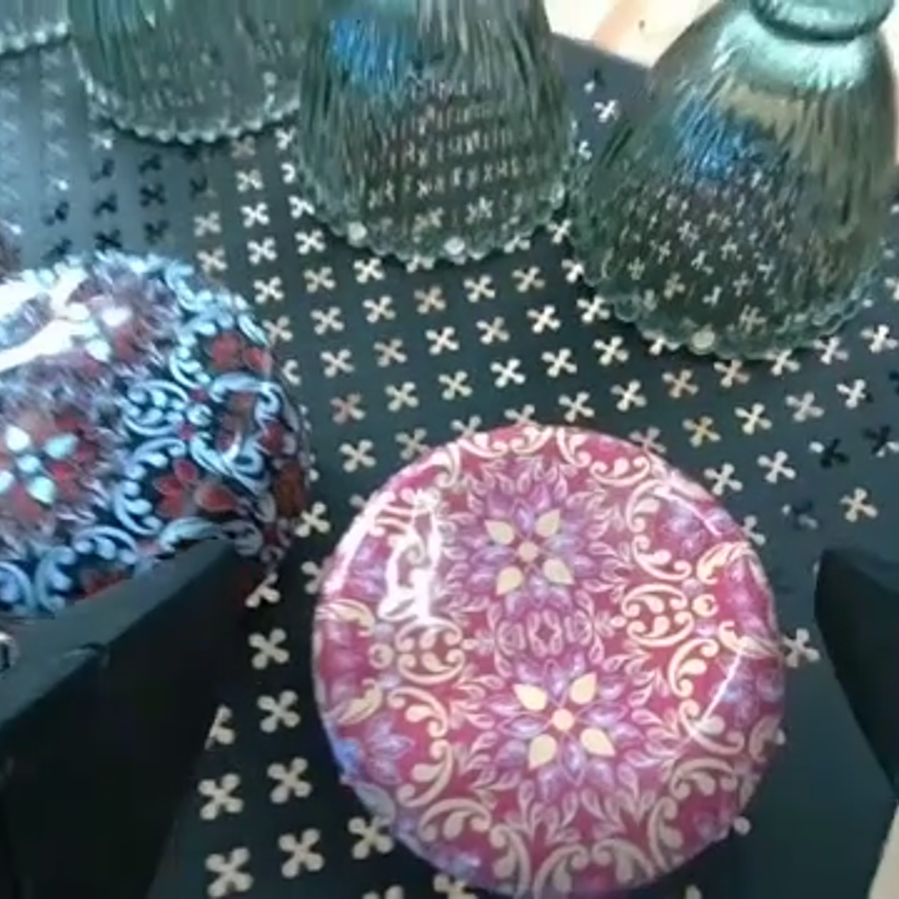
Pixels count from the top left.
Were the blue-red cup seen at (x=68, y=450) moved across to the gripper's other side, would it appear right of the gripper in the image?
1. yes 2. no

1

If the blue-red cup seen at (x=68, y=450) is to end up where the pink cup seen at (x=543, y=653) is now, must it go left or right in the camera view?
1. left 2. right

2

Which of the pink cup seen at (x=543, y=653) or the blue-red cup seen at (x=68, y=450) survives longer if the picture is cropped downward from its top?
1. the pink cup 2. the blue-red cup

1

